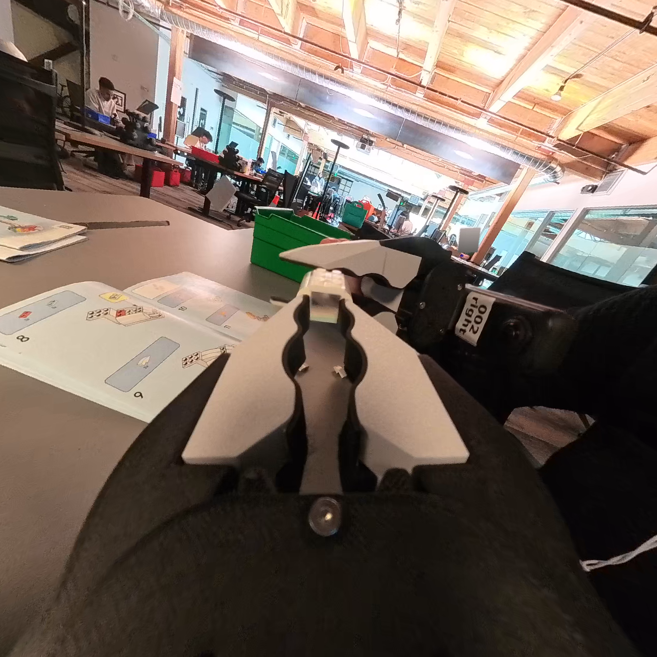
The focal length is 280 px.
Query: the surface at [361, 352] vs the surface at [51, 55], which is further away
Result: the surface at [51, 55]
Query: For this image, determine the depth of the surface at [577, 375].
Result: 1.0ft
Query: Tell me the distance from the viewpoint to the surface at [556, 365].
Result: 0.5ft
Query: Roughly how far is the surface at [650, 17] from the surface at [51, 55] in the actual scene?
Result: 26.7ft
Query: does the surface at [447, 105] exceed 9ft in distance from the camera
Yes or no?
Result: yes
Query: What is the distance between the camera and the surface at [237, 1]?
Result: 15.3ft
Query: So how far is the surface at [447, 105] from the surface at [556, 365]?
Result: 21.7ft
